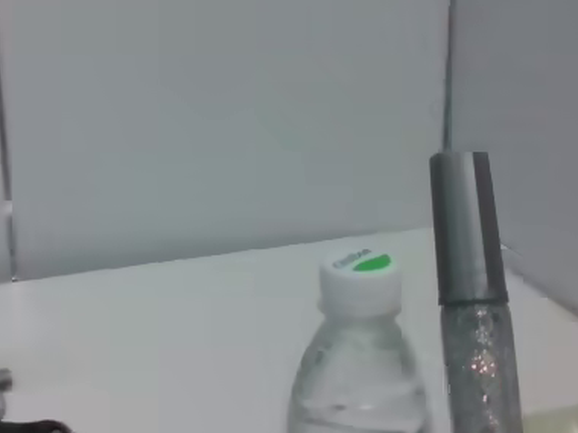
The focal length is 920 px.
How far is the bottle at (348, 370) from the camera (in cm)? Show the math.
Actual size: about 4.7 cm
Endpoints: (298, 370), (417, 370)
Size in the image = 417 - 298 = 119 px
Depth = focal length * actual size / size in the image = 920 * 4.7 / 119 = 36.3 cm
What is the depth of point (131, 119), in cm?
79.7
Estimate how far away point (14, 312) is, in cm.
73.1
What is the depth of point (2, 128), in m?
0.773
